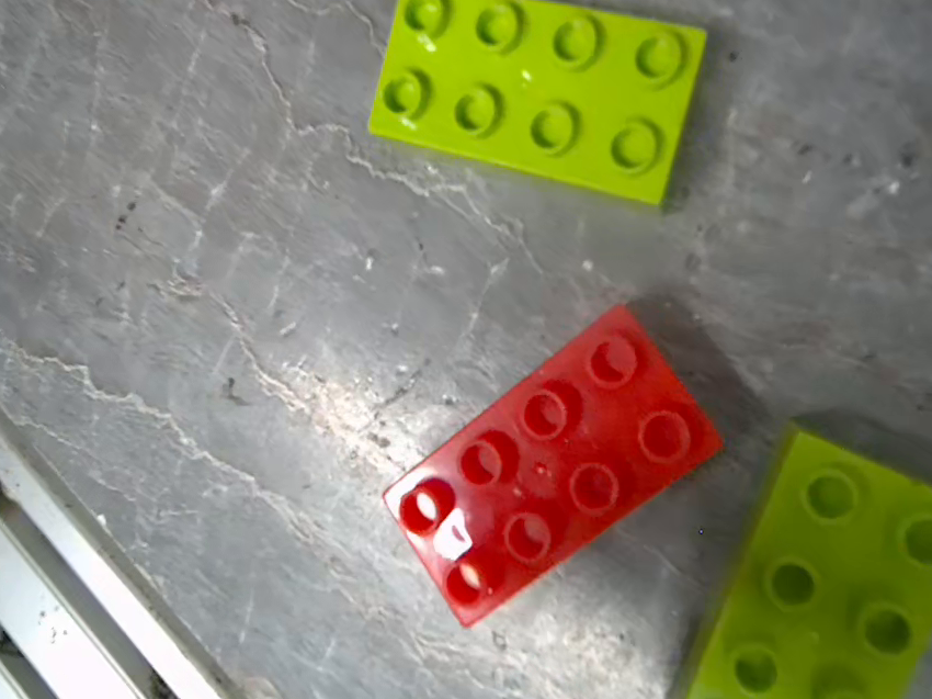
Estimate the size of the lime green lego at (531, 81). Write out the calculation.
Real size ≈ 6.3 cm
Opposite edges: (388, 46), (684, 119)
Size in pixels = √((684 − 388)² + (119 − 46)²) = 305 px
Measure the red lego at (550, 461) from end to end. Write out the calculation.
Real size ≈ 6.2 cm
Opposite edges: (418, 556), (674, 374)
Size in pixels = √((674 − 418)² + (556 − 374)²) = 314 px
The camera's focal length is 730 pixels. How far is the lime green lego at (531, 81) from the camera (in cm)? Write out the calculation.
Depth = focal length × real size / size in pixels = 730 × 6.3 / 305 = 15.1 cm
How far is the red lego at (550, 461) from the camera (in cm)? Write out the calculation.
Depth = focal length × real size / size in pixels = 730 × 6.2 / 314 = 14.4 cm
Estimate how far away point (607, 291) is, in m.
0.16
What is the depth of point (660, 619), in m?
0.16
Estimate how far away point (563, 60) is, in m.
0.14
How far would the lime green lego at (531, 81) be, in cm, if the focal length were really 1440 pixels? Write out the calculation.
Depth = focal length × real size / size in pixels = 1440 × 6.3 / 305 = 29.7 cm
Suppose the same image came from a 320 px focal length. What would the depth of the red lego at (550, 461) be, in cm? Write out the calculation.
Depth = focal length × real size / size in pixels = 320 × 6.2 / 314 = 6.3 cm
